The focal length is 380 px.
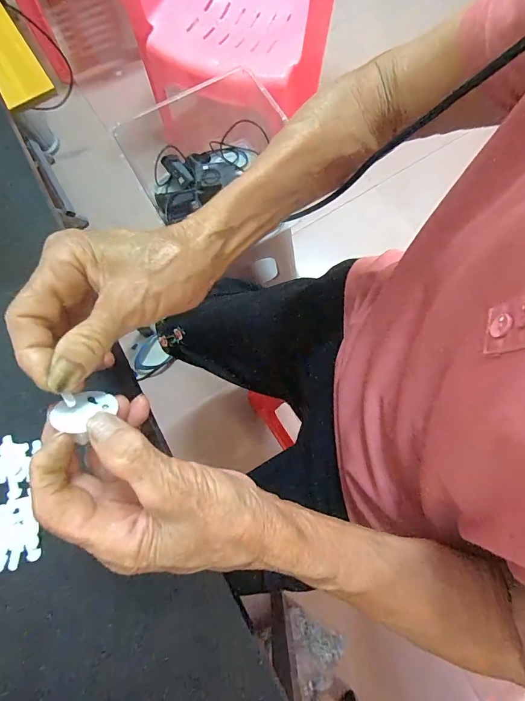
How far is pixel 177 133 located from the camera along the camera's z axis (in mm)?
1215

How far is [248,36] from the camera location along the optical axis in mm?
972

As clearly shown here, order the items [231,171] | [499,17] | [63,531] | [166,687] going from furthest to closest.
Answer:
[231,171] → [166,687] → [499,17] → [63,531]

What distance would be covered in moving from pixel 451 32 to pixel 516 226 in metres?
0.16

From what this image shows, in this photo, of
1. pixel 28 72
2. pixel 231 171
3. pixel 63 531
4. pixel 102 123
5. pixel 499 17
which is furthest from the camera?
pixel 102 123

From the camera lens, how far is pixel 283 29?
99.4 cm

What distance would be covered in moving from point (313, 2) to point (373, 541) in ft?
3.21

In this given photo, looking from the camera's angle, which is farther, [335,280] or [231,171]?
[231,171]

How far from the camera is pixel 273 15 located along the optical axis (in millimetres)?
1001

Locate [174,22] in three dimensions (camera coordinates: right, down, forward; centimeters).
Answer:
(-22.1, -82.4, 95.4)

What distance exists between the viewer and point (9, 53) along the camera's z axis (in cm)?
87.7

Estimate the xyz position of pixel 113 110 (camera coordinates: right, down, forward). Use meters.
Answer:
(-0.505, -0.814, 1.287)

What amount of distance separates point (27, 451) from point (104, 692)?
447 millimetres

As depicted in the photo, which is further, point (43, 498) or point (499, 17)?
point (499, 17)

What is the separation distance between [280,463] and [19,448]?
1.070 ft

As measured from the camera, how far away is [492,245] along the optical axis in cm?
21.7

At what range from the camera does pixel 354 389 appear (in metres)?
0.39

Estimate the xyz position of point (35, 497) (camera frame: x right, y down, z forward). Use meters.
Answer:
(-0.107, 0.069, 0.178)

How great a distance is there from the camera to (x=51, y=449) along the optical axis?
0.19 m

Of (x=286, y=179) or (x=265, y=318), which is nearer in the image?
(x=286, y=179)

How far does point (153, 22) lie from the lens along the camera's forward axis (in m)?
0.95

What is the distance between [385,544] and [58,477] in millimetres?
206

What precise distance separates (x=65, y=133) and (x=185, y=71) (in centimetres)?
50.8
